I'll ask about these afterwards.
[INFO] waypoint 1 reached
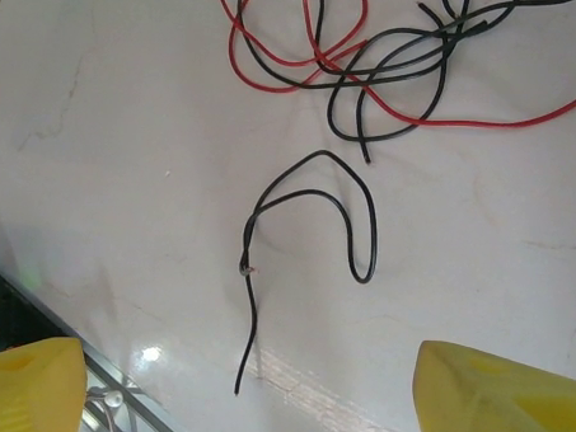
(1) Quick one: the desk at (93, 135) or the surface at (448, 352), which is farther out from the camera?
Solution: the desk at (93, 135)
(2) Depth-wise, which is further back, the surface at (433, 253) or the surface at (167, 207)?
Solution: the surface at (167, 207)
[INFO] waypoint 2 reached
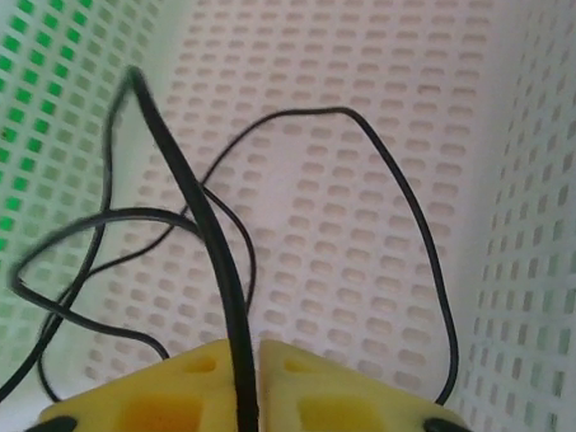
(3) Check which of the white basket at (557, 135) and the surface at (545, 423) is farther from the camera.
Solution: the white basket at (557, 135)
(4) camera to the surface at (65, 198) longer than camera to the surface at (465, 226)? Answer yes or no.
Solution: yes
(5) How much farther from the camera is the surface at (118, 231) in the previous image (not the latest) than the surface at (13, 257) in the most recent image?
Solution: 18.7 cm
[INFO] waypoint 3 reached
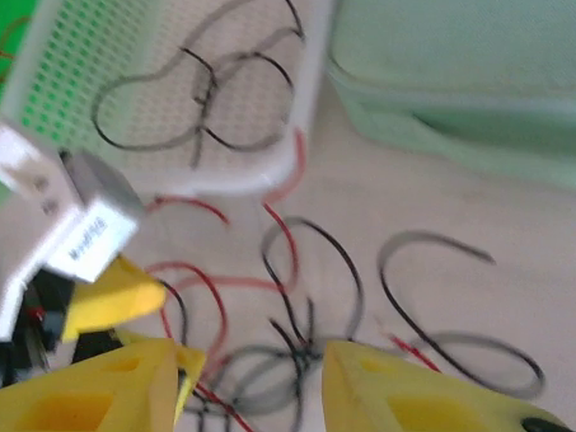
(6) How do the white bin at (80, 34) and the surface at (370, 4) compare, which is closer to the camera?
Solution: the surface at (370, 4)
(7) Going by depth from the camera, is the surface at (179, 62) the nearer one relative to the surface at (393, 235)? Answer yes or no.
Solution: no
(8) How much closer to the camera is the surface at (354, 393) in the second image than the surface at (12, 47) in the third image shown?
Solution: 49.6 cm
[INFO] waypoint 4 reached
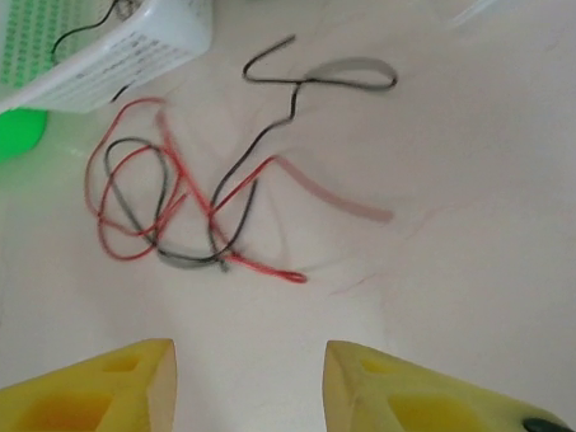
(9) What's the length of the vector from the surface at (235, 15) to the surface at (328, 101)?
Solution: 14.5 cm
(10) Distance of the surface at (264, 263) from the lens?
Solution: 37.3 cm
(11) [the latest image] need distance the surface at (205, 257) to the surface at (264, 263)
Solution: 5.9 cm
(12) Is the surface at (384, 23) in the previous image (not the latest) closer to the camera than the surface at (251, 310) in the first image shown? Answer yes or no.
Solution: yes
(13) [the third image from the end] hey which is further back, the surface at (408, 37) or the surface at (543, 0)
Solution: the surface at (408, 37)
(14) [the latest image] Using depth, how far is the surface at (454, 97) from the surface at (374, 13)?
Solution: 9.6 cm
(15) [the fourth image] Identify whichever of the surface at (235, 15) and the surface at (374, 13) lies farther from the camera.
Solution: the surface at (235, 15)
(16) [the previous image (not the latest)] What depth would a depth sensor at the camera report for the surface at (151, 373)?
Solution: 7.6 cm
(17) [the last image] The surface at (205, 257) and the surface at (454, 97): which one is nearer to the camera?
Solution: the surface at (454, 97)
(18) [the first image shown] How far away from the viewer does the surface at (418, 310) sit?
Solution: 30.7 cm
